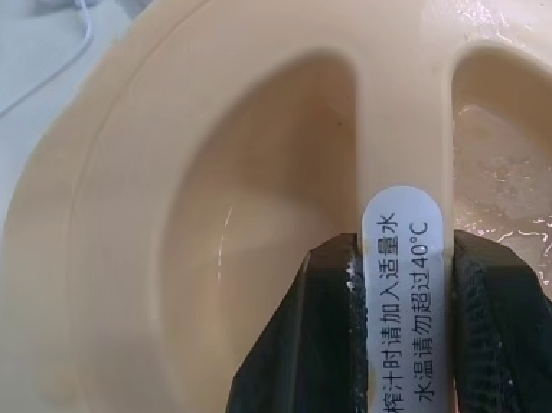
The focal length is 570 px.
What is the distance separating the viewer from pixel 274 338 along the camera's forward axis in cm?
7.7

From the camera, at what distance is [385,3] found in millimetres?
98

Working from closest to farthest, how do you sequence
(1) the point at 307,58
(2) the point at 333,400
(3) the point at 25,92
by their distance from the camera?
(2) the point at 333,400
(1) the point at 307,58
(3) the point at 25,92

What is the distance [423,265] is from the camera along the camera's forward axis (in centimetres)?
8.5

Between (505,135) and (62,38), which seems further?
(62,38)

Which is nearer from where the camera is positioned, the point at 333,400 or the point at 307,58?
the point at 333,400

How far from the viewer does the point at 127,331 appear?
9.9 cm

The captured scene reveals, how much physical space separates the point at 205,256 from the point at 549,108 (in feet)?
0.236

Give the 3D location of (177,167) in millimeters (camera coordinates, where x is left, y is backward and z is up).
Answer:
(17, -102, 7)

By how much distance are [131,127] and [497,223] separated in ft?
0.241

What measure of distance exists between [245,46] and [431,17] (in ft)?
0.109

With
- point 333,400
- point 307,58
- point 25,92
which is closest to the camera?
point 333,400

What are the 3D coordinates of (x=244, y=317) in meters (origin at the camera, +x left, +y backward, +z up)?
(0.006, -0.114, -0.022)

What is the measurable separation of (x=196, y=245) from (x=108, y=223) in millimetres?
16

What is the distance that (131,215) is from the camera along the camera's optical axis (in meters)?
0.101

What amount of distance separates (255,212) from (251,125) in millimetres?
19

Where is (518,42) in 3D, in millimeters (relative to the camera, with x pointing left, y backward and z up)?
(-43, -96, 30)

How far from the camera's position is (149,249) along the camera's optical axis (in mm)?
101

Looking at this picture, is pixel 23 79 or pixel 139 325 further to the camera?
pixel 23 79

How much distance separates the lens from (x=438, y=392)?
8.3cm

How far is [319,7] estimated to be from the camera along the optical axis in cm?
10.0

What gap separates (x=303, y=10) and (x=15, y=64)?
0.425 m

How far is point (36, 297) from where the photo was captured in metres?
0.101
